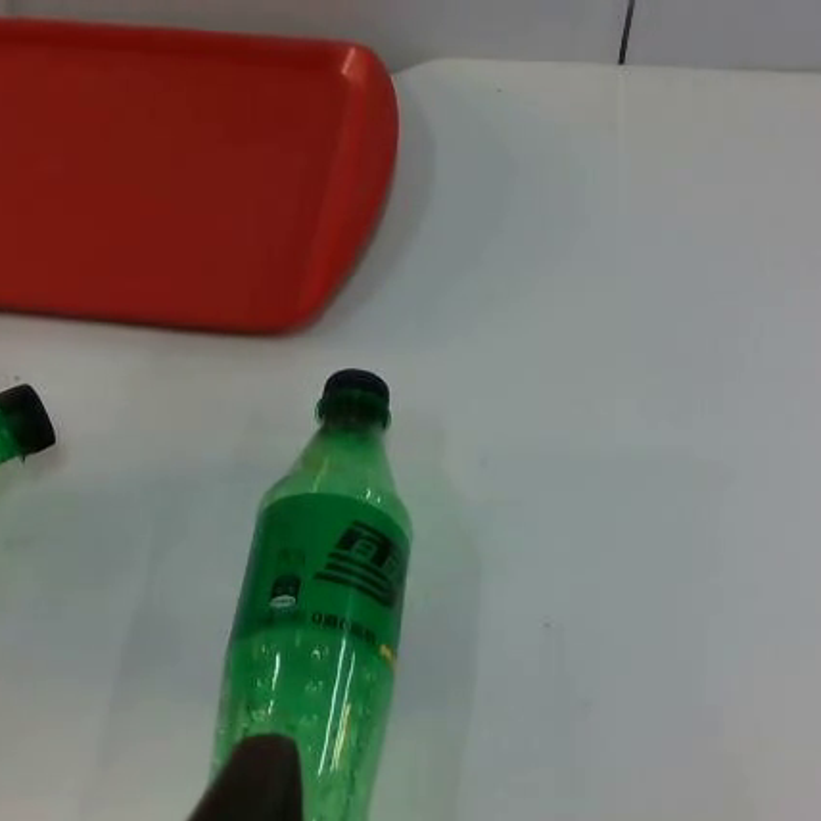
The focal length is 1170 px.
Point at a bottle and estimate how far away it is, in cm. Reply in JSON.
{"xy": [319, 618], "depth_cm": 39.3}
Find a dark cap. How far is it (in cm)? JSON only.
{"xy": [20, 403], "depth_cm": 49.1}
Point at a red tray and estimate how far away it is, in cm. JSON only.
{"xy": [169, 177], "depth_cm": 64.9}
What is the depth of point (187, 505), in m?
0.502
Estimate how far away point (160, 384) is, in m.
0.549
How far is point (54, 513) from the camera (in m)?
0.500
